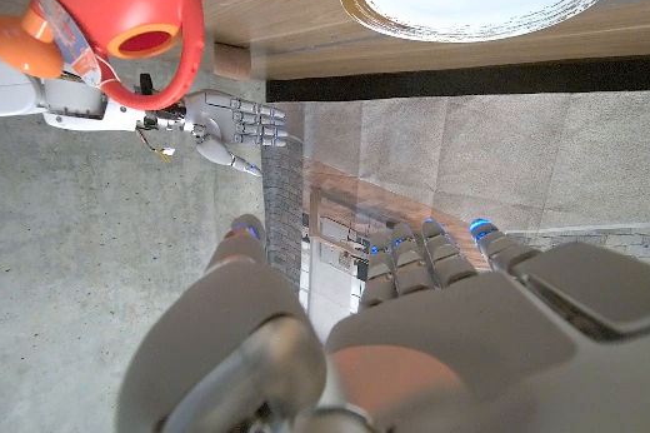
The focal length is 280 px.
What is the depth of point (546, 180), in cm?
52.4
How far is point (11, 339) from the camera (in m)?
0.723
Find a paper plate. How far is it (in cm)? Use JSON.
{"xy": [458, 13], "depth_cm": 36.2}
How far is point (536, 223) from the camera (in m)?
0.544
